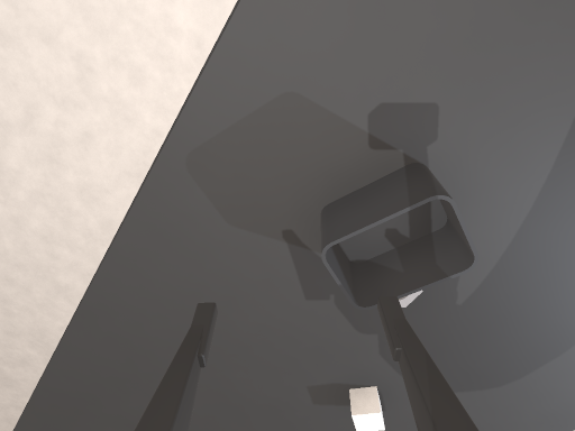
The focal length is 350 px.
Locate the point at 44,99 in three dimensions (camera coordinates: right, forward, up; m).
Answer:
(-0.637, 0.927, 0.305)

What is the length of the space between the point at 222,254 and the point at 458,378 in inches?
11.12

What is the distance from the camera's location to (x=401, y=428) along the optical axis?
422 millimetres

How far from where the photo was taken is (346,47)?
235 mm

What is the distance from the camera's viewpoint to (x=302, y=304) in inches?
13.48

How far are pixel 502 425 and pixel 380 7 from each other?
457 millimetres

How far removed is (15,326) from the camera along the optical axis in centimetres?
134.8

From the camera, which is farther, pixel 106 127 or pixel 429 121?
pixel 106 127

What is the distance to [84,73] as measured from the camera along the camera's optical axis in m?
0.888

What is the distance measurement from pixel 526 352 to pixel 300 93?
0.334 m

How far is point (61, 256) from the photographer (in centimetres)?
117.1

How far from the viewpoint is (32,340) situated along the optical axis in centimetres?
138.0

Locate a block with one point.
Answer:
[366,409]

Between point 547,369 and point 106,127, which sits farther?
point 106,127

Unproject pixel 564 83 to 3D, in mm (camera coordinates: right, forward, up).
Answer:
(184, 235, 88)

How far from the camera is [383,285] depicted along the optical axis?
0.893 ft

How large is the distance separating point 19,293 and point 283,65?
145.1 cm

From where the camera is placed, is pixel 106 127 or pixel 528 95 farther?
pixel 106 127
